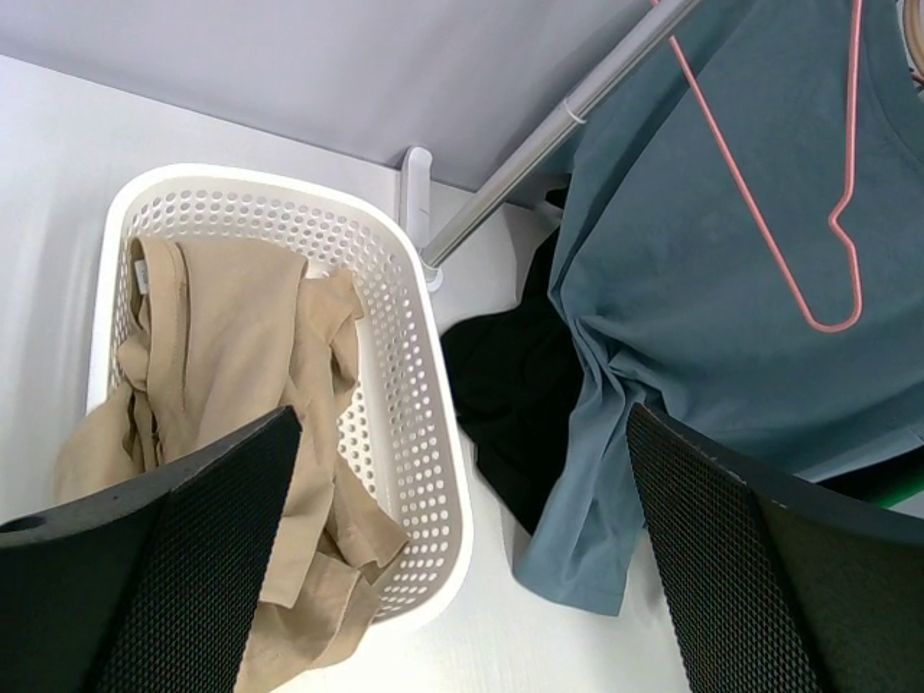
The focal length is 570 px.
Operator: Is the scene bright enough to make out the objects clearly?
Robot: Yes, the scene is brightly lit and the objects are easy to make out.
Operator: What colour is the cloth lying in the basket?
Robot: The cloth in the basket is tan.
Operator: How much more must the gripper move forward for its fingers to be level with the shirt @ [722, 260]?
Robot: about 12.1 inches
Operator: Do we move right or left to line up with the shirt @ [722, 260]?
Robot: right
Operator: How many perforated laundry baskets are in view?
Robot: One
